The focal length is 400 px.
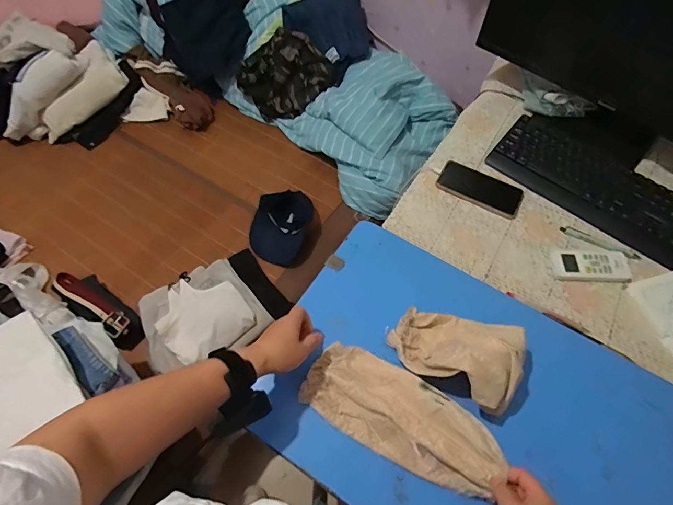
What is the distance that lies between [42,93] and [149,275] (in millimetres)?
686

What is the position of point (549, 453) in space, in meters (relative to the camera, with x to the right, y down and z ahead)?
(0.319, 0.300, 0.591)

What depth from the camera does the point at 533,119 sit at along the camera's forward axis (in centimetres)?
86.6

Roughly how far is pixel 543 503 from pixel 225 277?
77.7 centimetres

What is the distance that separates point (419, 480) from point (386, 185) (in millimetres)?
770

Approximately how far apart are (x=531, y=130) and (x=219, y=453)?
1024 millimetres

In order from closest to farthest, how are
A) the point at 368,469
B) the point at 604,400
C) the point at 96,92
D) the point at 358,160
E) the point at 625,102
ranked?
the point at 368,469, the point at 604,400, the point at 625,102, the point at 358,160, the point at 96,92

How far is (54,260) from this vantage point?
106.9 centimetres

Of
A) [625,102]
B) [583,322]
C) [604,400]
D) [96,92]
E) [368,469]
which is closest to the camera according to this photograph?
[368,469]

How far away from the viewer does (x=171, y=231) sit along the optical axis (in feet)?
3.684

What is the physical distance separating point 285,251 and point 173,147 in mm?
553

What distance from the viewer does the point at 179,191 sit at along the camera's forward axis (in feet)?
3.867

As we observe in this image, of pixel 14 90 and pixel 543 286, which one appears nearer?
pixel 543 286

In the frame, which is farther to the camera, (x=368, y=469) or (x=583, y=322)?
(x=583, y=322)

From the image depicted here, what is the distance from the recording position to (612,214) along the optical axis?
2.508 ft

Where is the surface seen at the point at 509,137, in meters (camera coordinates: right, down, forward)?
(0.371, -0.247, 0.846)

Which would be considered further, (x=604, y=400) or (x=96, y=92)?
(x=96, y=92)

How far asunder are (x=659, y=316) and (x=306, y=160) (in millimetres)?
953

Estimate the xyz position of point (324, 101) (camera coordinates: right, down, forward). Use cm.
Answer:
(-3.6, -46.7, 121.9)

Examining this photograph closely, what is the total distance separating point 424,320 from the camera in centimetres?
61.4

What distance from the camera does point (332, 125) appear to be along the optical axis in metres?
1.202

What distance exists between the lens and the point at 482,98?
967mm

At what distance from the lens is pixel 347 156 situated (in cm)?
116.0
